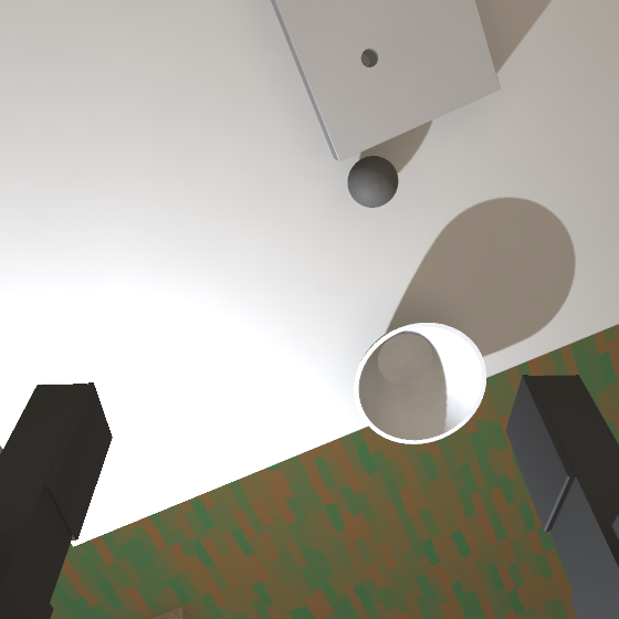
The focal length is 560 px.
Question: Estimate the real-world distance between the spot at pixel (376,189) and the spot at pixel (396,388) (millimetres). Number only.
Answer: 187

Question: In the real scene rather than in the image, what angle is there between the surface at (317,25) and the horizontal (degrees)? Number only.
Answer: 0

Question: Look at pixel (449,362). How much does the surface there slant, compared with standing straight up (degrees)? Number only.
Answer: 28

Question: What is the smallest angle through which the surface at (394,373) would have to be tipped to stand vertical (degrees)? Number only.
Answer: 90

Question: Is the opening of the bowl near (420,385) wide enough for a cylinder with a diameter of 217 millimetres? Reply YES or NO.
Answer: NO.

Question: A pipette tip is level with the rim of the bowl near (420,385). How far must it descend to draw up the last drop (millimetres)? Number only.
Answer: 53

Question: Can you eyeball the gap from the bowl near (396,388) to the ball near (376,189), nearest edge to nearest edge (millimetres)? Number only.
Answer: 96

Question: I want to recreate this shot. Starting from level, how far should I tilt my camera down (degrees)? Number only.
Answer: 71

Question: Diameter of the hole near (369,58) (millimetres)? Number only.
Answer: 12

